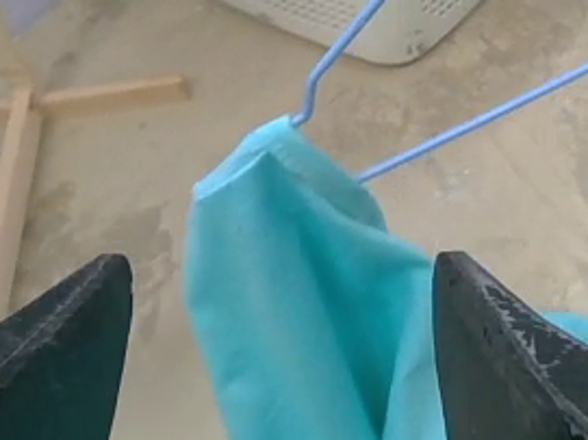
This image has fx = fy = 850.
Input: How far are the spot at pixel (484, 29) and the spot at pixel (586, 33) from each other?
A: 62.8cm
B: 32.5cm
C: 16.8cm
D: 8.7cm
Output: D: 8.7cm
Input: The spot at pixel (586, 33) or the spot at pixel (419, 354): which one is nearer the camera?
A: the spot at pixel (419, 354)
B: the spot at pixel (586, 33)
Output: A: the spot at pixel (419, 354)
Input: How far back from the lens is the spot at pixel (558, 46)?
A: 70.3cm
B: 46.8cm
Output: A: 70.3cm
Input: Range to the spot at pixel (231, 118)?
A: 39.2cm
B: 240.1cm
C: 131.2cm
D: 71.7cm
Output: D: 71.7cm
Input: The spot at pixel (428, 79) vs the spot at pixel (424, 406): is the first one farther from the camera?
A: Yes
B: No
Output: A: Yes
Input: What distance separates the spot at pixel (484, 29) from the camera?
A: 72.8cm
B: 117.3cm
C: 189.0cm
Output: A: 72.8cm
Input: What is the true 3D distance from the spot at pixel (231, 118) to the spot at pixel (419, 354)?
A: 65.2cm
B: 35.6cm
Output: B: 35.6cm
Input: What is the Euclidean distance between the spot at pixel (558, 46) and the spot at pixel (424, 406)?
A: 126.3cm
B: 39.6cm
C: 70.8cm
Output: B: 39.6cm
